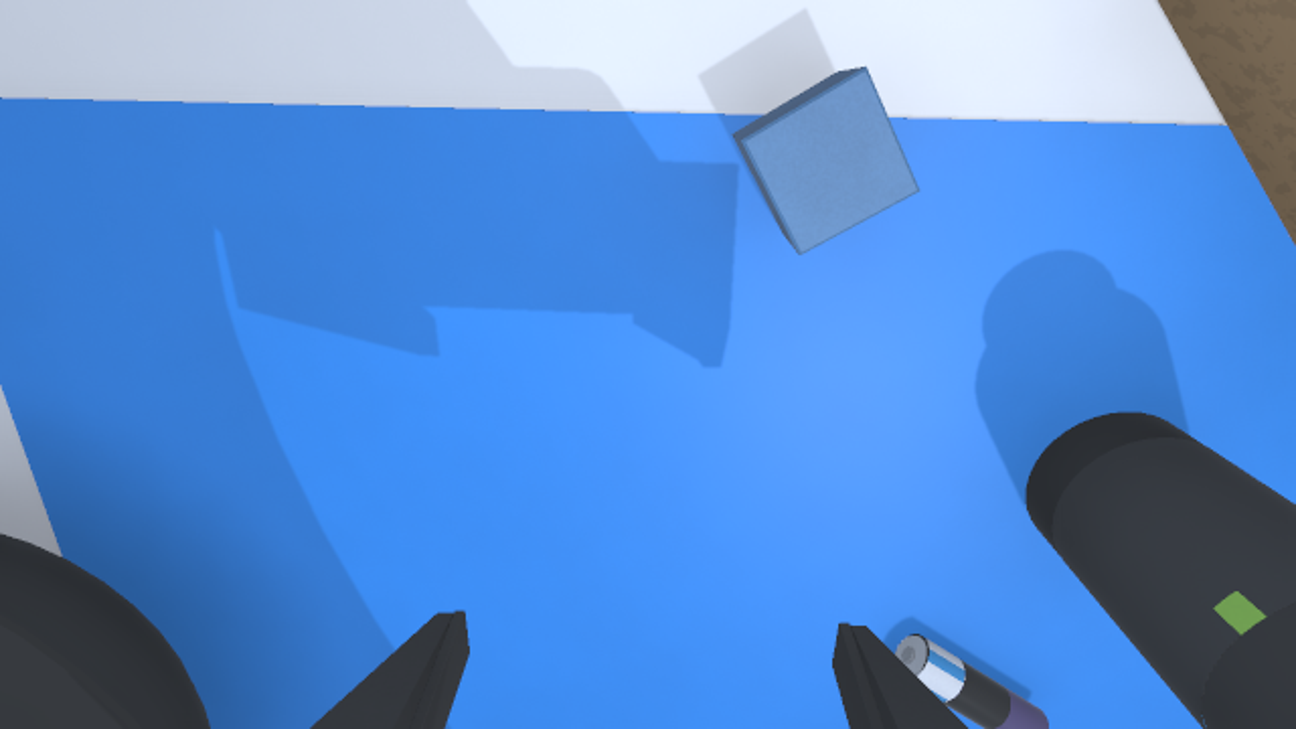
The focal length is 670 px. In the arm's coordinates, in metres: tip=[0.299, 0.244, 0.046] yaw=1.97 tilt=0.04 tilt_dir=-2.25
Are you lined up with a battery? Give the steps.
Battery: pixel (968, 687)
Spot straight below the gripper: (660, 445)
Offset right in the image ≈ 0.094 m
Offset up in the image ≈ -0.070 m
Image right, in the arm's axes = (cos(yaw), sin(yaw)) = (cos(1.97), sin(1.97)) = (-0.389, 0.921)
Image up, in the arm's axes = (-sin(yaw), cos(yaw)) = (-0.921, -0.389)
Move = offset right × image right + offset up × image up = 0.094 × (-0.389, 0.921) + (-0.070) × (-0.921, -0.389) = (0.028, 0.114) m
New position = tip + move = (0.299, 0.244) + (0.028, 0.114) = (0.327, 0.358) m
Length of the move = √(0.028² + 0.114²) = 0.117 m
Lined up (within 0.02 m)? 0.117 ≥ 0.02, so no
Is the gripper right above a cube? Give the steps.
Cube: pixel (827, 158)
Spot straight below the gripper: (660, 445)
Offset right in the image ≈ 0.032 m
Offset up in the image ≈ 0.081 m
Image right, in the arm's axes = (cos(yaw), sin(yaw)) = (cos(1.97), sin(1.97)) = (-0.389, 0.921)
Image up, in the arm's axes = (-sin(yaw), cos(yaw)) = (-0.921, -0.389)
Move = offset right × image right + offset up × image up = 0.032 × (-0.389, 0.921) + 0.081 × (-0.921, -0.389) = (-0.087, -0.002) m
New position = tip + move = (0.299, 0.244) + (-0.087, -0.002) = (0.212, 0.242) m
Length of the move = √((-0.087)² + (-0.002)²) = 0.087 m
Lined up (within 0.02 m)? 0.087 ≥ 0.02, so no
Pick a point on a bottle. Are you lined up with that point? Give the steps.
Bottle: pixel (1179, 561)
Spot straight below the gripper: (660, 445)
Offset right in the image ≈ 0.107 m
Offset up in the image ≈ 0.006 m (measured parallel to the ground, though from here the point appears below the landing spot)
Image right, in the arm's axes = (cos(yaw), sin(yaw)) = (cos(1.97), sin(1.97)) = (-0.389, 0.921)
Image up, in the arm's axes = (-sin(yaw), cos(yaw)) = (-0.921, -0.389)
Move = offset right × image right + offset up × image up = 0.107 × (-0.389, 0.921) + 0.006 × (-0.921, -0.389) = (-0.047, 0.096) m
New position = tip + move = (0.299, 0.244) + (-0.047, 0.096) = (0.252, 0.340) m
Length of the move = √((-0.047)² + 0.096²) = 0.107 m
Lined up (within 0.02 m)? 0.107 ≥ 0.02, so no
